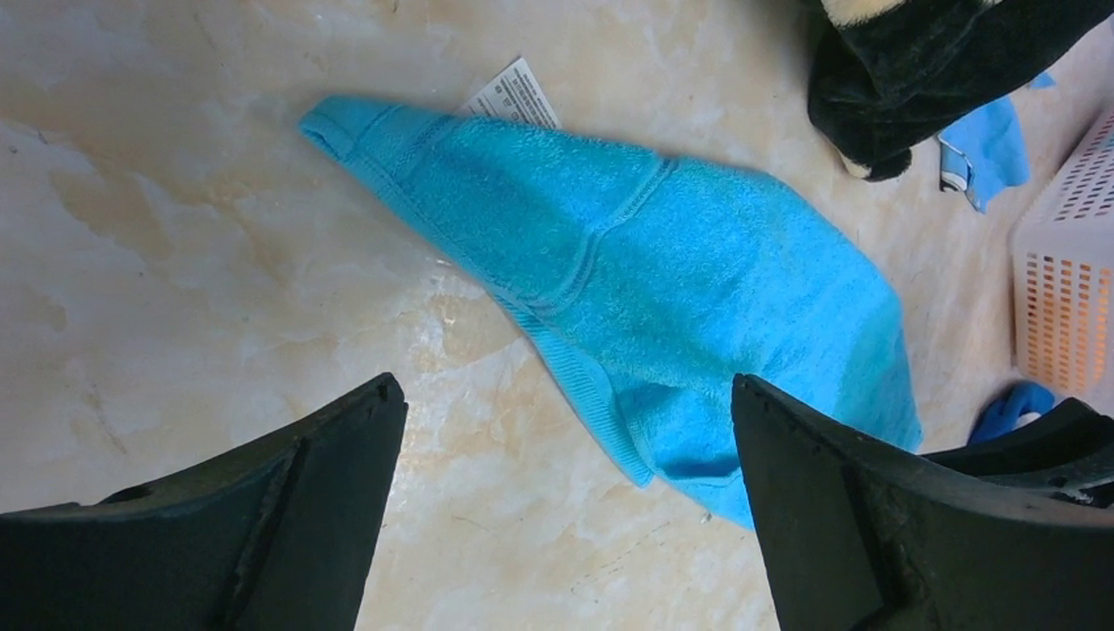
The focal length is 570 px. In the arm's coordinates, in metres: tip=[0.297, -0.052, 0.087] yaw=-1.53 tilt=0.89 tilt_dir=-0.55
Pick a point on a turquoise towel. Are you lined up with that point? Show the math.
Turquoise towel: pixel (674, 279)
Spot straight below the gripper: (449, 338)
Offset right in the image ≈ 0.101 m
Offset up in the image ≈ 0.018 m
Image right, in the arm's axes = (cos(yaw), sin(yaw)) = (cos(-1.53), sin(-1.53)) = (0.041, -0.999)
Image up, in the arm's axes = (-sin(yaw), cos(yaw)) = (0.999, 0.041)
Move = offset right · image right + offset up · image up = 0.101 · (0.041, -0.999) + 0.018 · (0.999, 0.041) = (0.022, -0.100) m
Goal = tip + move = (0.297, -0.052) + (0.022, -0.100) = (0.319, -0.152) m
Length of the move = √(0.022² + (-0.100)²) = 0.102 m
Lined up (within 0.02 m)? 0.102 ≥ 0.02, so no
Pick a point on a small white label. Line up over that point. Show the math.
Small white label: pixel (509, 99)
Spot straight below the gripper: (449, 338)
Offset right in the image ≈ 0.024 m
Offset up in the image ≈ 0.087 m
Image right, in the arm's axes = (cos(yaw), sin(yaw)) = (cos(-1.53), sin(-1.53)) = (0.041, -0.999)
Image up, in the arm's axes = (-sin(yaw), cos(yaw)) = (0.999, 0.041)
Move = offset right · image right + offset up · image up = 0.024 · (0.041, -0.999) + 0.087 · (0.999, 0.041) = (0.088, -0.020) m
Goal = tip + move = (0.297, -0.052) + (0.088, -0.020) = (0.385, -0.072) m
Length of the move = √(0.088² + (-0.020)²) = 0.090 m
Lined up already (within 0.02 m)? 0.090 ≥ 0.02, so no
